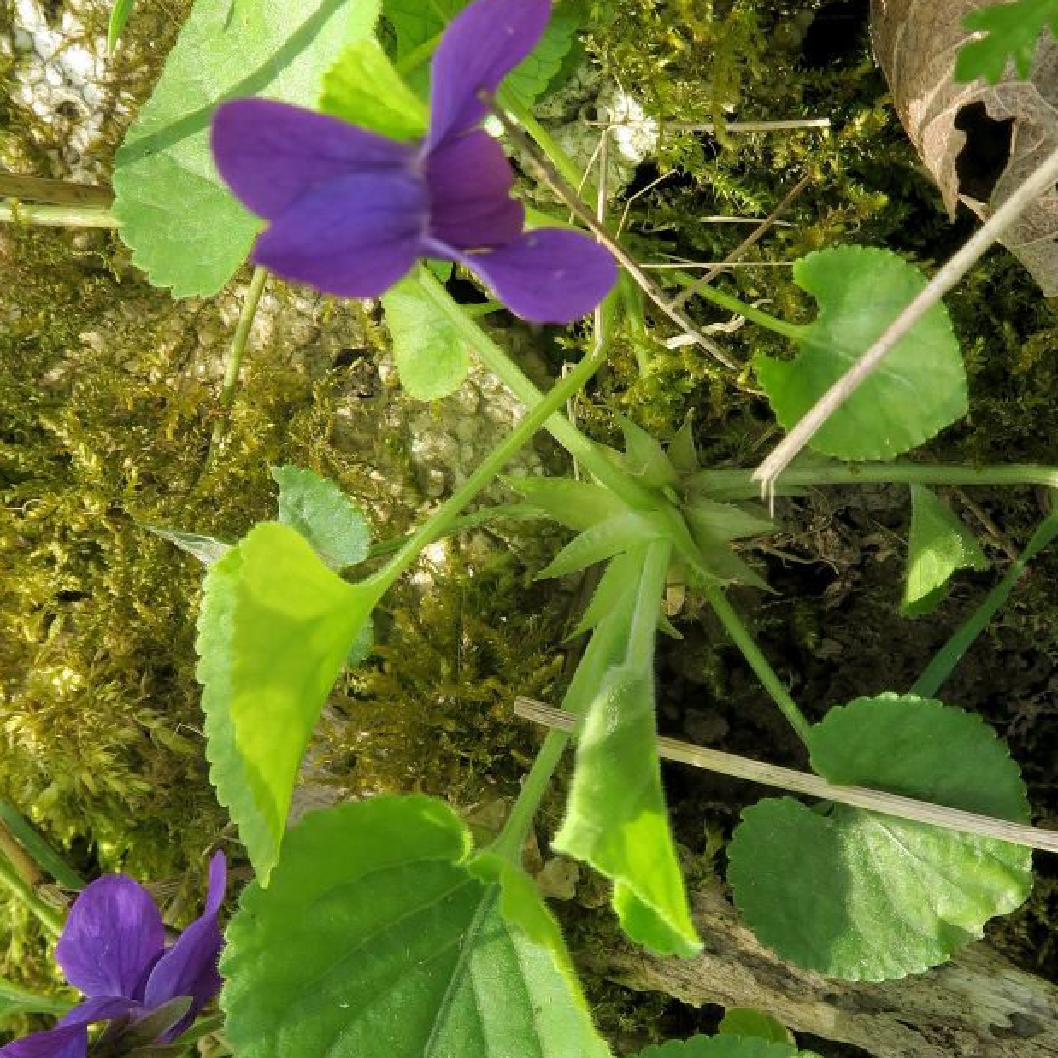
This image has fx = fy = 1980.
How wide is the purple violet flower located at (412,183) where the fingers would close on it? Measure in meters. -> 0.018 meters.
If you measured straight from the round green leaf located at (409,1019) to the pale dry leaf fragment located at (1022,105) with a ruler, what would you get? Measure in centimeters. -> 6.2 centimeters.
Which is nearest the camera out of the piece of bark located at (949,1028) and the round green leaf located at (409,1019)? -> The round green leaf.
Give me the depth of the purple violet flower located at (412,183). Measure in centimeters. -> 9.3 centimeters.
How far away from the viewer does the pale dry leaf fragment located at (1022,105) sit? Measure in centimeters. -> 11.3 centimeters.
